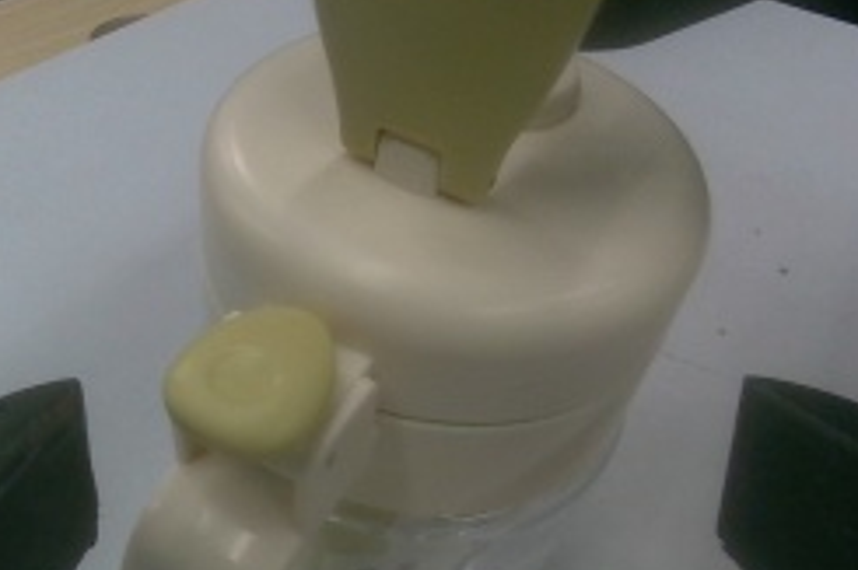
Vertical direction in the photo, the cream lid to the pale yellow button: down.
Horizontal move in the image needed to bring the pale yellow button to the cream lid: right.
